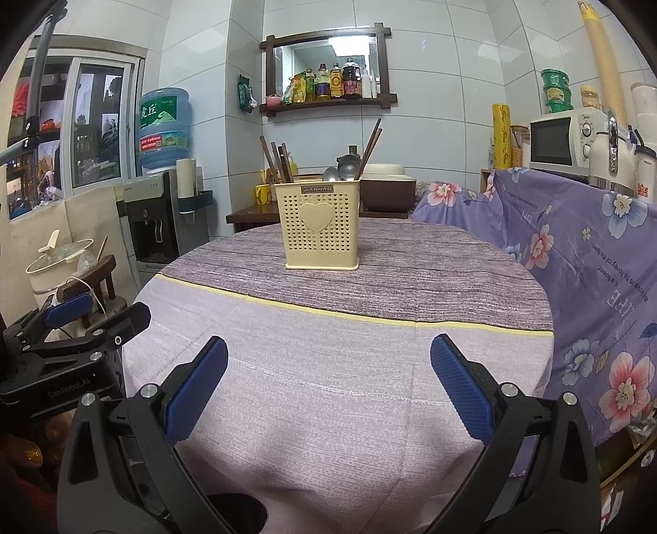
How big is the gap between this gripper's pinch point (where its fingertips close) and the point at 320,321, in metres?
0.179

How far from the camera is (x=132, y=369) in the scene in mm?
206

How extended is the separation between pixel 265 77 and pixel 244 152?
1.794ft

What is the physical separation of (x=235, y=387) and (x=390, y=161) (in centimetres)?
135.6

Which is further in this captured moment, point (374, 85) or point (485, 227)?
point (374, 85)

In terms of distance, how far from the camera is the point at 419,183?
117.7cm

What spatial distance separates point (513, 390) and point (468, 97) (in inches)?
62.31

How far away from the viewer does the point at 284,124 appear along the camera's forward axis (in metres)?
1.307

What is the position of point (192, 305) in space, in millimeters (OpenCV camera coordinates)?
(-210, 63, 345)

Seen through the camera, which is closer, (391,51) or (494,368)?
(494,368)

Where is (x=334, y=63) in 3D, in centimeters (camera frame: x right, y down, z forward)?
(2.7, -115.1, 111.3)

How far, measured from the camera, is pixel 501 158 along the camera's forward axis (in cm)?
96.3

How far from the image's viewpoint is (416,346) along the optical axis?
0.806 feet

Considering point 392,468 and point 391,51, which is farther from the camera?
point 391,51

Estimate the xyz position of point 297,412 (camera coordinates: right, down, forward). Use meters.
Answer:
(-0.026, 0.119, 0.178)

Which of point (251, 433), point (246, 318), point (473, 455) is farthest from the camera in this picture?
point (246, 318)

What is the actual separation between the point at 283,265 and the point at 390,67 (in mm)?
1334

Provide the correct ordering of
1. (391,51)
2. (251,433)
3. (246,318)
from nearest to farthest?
(251,433) < (246,318) < (391,51)

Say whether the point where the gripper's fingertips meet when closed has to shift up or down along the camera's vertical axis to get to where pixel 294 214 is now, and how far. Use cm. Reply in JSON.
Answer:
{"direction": "up", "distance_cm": 12.1}

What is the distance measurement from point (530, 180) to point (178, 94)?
1538mm

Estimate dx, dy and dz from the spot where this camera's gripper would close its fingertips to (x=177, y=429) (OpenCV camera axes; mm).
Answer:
(-48, 14, -74)

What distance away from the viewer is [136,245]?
0.977m

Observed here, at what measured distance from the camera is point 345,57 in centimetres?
109.8

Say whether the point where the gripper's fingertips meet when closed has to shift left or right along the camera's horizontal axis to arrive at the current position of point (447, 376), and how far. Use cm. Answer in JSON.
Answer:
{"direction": "right", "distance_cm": 4.7}

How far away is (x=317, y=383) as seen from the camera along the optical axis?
0.211m

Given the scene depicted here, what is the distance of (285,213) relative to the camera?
42.2 centimetres

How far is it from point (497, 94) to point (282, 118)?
1.313 m
